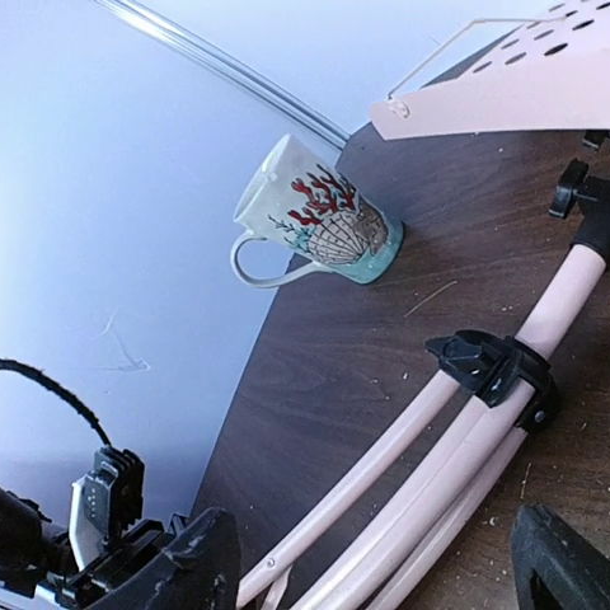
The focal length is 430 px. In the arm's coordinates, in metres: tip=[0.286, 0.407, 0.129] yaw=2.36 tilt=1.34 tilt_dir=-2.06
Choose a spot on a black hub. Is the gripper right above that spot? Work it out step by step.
Black hub: pixel (502, 369)
Spot straight below the gripper: (590, 555)
Error right in the image ≈ 0.010 m (measured in the arm's xy plane; from this camera angle, the point appears left of the landing spot)
Error up in the image ≈ 0.069 m
Image right, in the arm's axes = (cos(yaw), sin(yaw)) = (cos(2.36), sin(2.36)) = (-0.710, 0.704)
Image up, in the arm's axes = (-sin(yaw), cos(yaw)) = (-0.704, -0.710)
Move = error right * image right + error up * image up = 0.010 * (-0.710, 0.704) + 0.069 * (-0.704, -0.710) = (-0.056, -0.042) m
Goal = tip + move = (0.286, 0.407) + (-0.056, -0.042) = (0.230, 0.365) m
Distance to move = sqrt((-0.056)^2 + (-0.042)^2) = 0.070 m
Lined up (within 0.02 m)? 0.070 >= 0.02, so no
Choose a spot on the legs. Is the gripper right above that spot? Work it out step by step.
Legs: pixel (464, 470)
Spot straight below the gripper: (590, 555)
Error right in the image ≈ -0.019 m
Error up in the image ≈ 0.039 m
Image right, in the arm's axes = (cos(yaw), sin(yaw)) = (cos(2.36), sin(2.36)) = (-0.710, 0.704)
Image up, in the arm's axes = (-sin(yaw), cos(yaw)) = (-0.704, -0.710)
Move = error right * image right + error up * image up = -0.019 * (-0.710, 0.704) + 0.039 * (-0.704, -0.710) = (-0.014, -0.041) m
Goal = tip + move = (0.286, 0.407) + (-0.014, -0.041) = (0.272, 0.366) m
Distance to move = sqrt((-0.014)^2 + (-0.041)^2) = 0.043 m
Lined up (within 0.02 m)? 0.043 >= 0.02, so no
